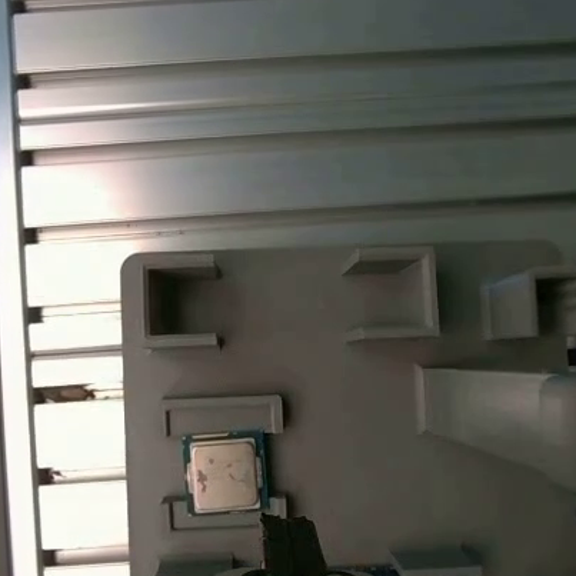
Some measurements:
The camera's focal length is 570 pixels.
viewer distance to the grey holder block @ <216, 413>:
26.4 cm
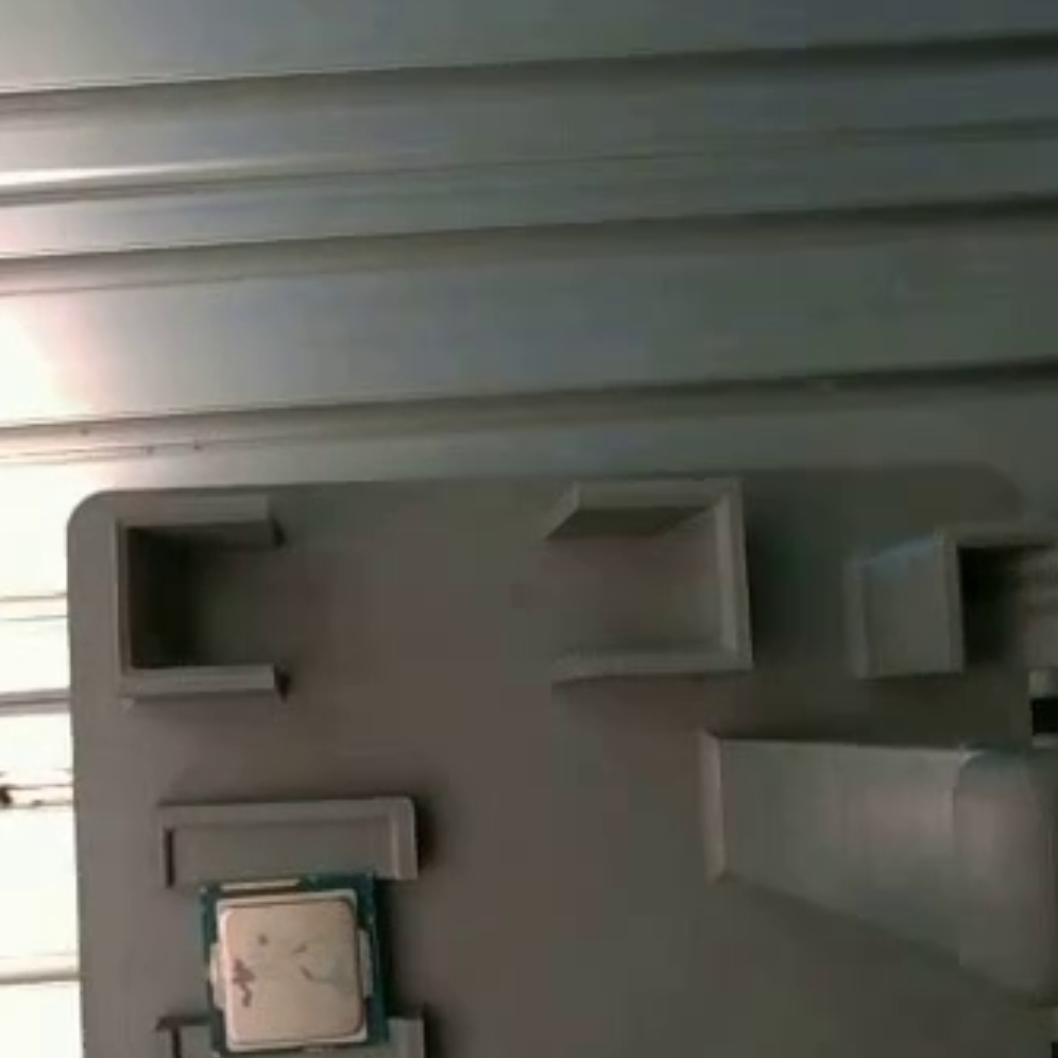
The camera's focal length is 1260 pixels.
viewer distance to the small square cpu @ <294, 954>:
26.8 cm
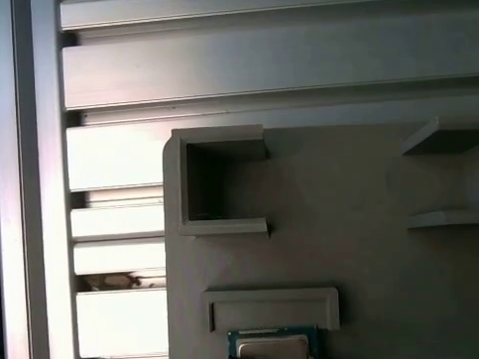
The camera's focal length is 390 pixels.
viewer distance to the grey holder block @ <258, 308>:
16.7 cm
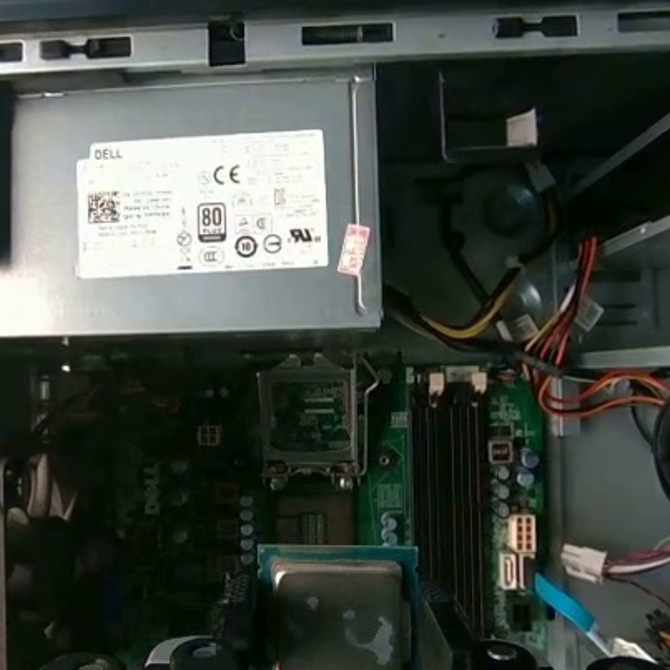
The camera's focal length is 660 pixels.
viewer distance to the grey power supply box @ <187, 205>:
20.4 cm
